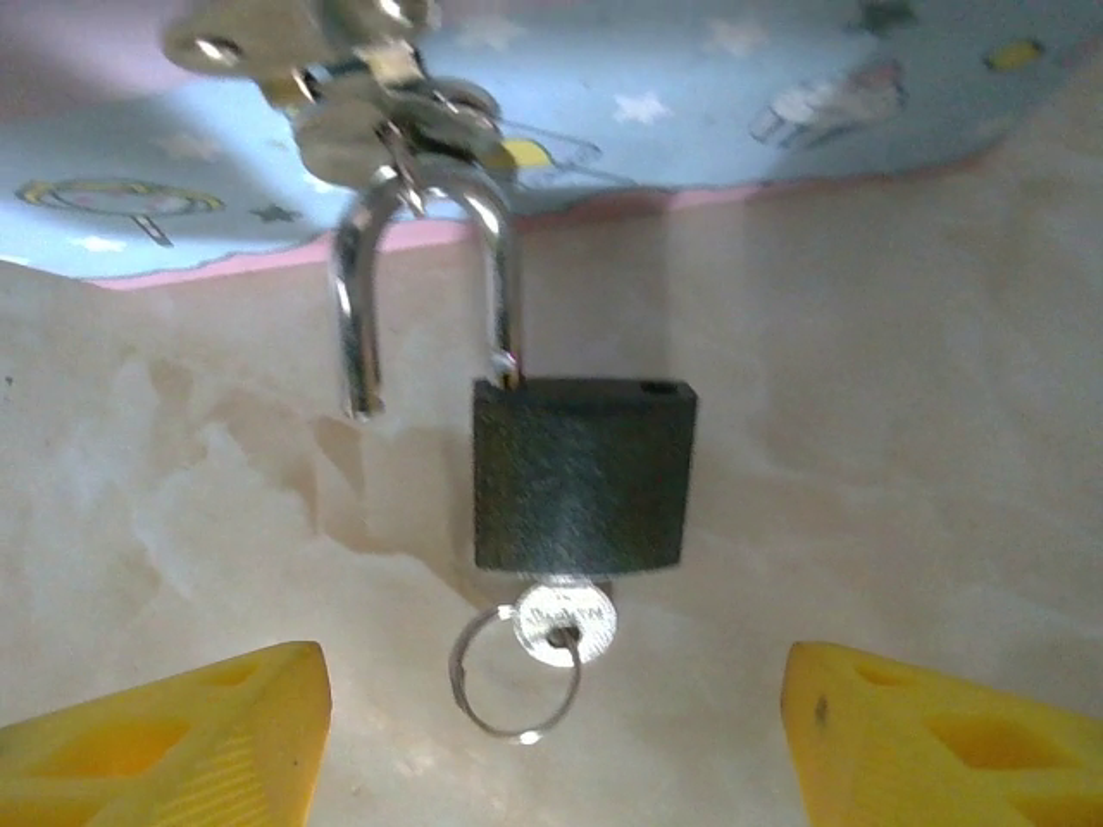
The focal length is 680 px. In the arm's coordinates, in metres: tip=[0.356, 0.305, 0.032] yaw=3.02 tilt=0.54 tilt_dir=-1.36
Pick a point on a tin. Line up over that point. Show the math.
Tin: at (724, 87)
Where the gripper would land: (577, 641)
Error right in the picture ≈ 0.023 m
Error up in the picture ≈ 0.070 m
Picture right, in the arm's axes = (cos(yaw), sin(yaw)) = (cos(3.02), sin(3.02)) = (-0.993, 0.121)
Picture up, in the arm's axes = (-sin(yaw), cos(yaw)) = (-0.121, -0.993)
Move = error right × picture right + error up × picture up = 0.023 × (-0.993, 0.121) + 0.070 × (-0.121, -0.993) = (-0.031, -0.067) m
Target = tip + move = (0.356, 0.305) + (-0.031, -0.067) = (0.325, 0.238) m
Distance to move = √((-0.031)² + (-0.067)²) = 0.074 m
Lined up before moving (within 0.02 m)? 0.074 ≥ 0.02, so no
